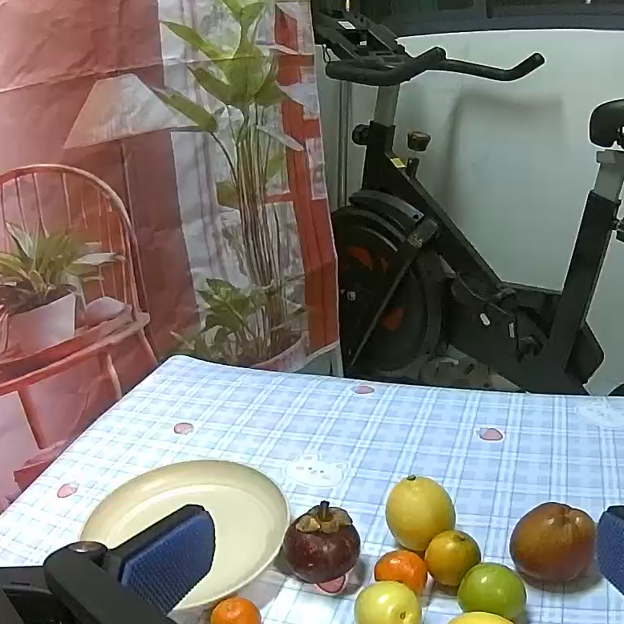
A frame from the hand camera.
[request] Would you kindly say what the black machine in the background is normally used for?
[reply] Indoor cycling exercise
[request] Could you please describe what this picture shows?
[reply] A robot gripper is positioned over a table with a checked cloth, a cream plate and assorted fruit, with an exercise bike and a printed fabric backdrop behind it.
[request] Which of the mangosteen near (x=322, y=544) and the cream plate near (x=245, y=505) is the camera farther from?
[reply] the cream plate
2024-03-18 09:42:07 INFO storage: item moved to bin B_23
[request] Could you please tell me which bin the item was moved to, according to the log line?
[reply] B_23
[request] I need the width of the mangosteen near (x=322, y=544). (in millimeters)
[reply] about 60 millimeters
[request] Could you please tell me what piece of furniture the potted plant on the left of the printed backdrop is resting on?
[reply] The potted plant is resting on a chair.
